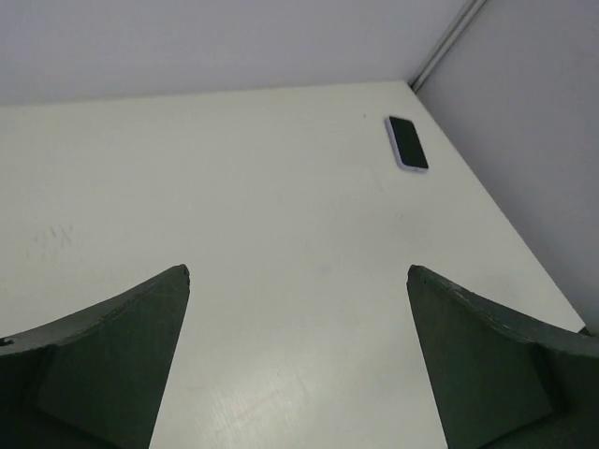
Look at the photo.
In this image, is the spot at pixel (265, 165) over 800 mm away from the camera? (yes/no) no
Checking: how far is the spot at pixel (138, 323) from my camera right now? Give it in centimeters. 10.4
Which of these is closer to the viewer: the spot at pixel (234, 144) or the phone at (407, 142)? spot at pixel (234, 144)
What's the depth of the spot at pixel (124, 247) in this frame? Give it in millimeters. 488
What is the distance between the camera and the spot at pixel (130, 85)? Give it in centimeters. 59.9
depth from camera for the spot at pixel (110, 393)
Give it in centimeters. 8.9
